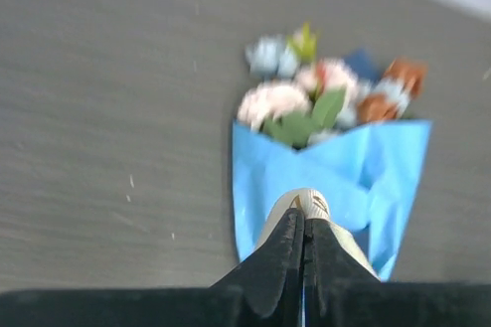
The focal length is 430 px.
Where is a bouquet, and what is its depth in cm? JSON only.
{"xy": [331, 136], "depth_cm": 44.2}
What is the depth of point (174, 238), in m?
0.42
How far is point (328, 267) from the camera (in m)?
0.09
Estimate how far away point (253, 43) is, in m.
0.51
